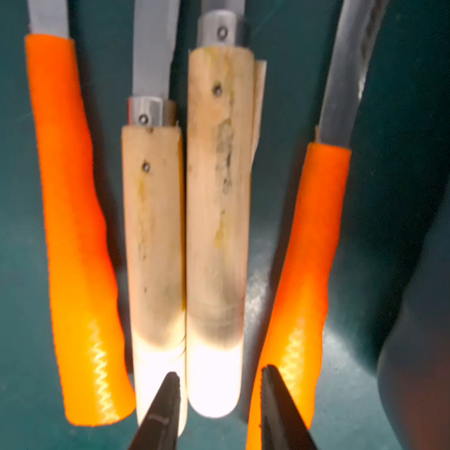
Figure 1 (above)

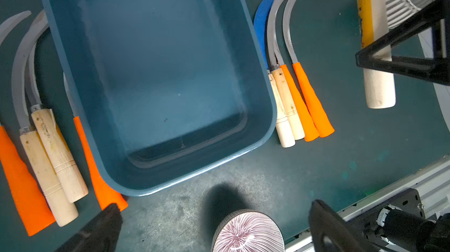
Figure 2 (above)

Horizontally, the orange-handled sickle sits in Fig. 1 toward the left.
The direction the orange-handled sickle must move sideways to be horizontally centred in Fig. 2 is left.
